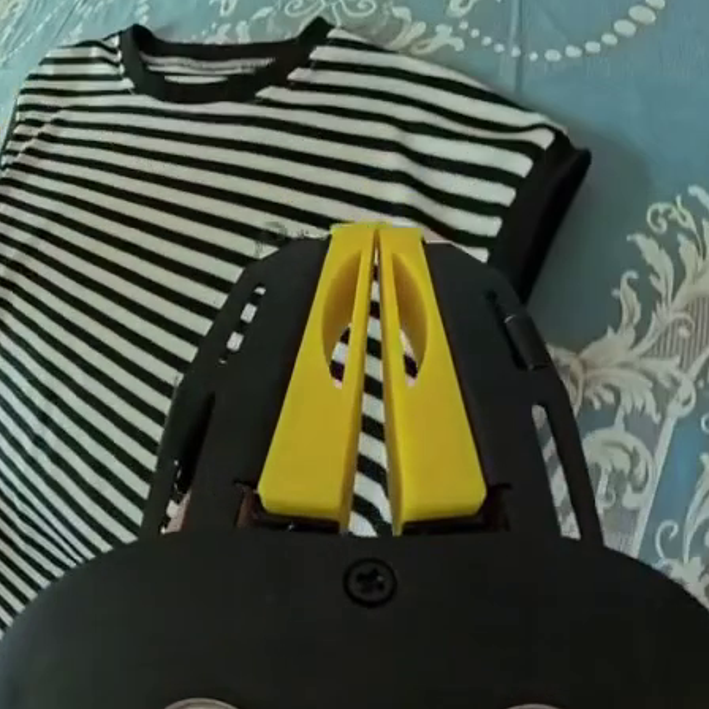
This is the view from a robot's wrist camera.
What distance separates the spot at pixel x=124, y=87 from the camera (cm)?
27.7 centimeters
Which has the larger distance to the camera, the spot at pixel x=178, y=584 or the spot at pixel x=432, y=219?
the spot at pixel x=432, y=219
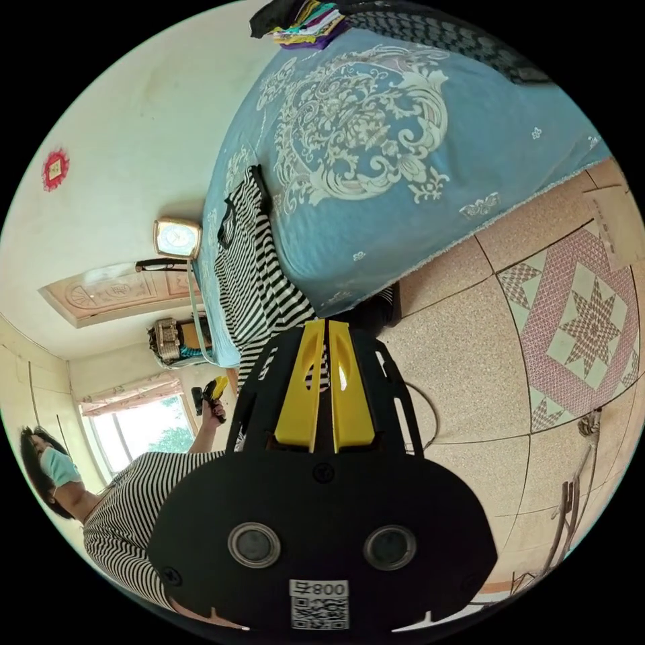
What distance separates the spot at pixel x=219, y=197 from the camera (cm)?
56.1 centimeters
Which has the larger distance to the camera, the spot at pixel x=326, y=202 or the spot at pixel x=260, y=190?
the spot at pixel x=260, y=190
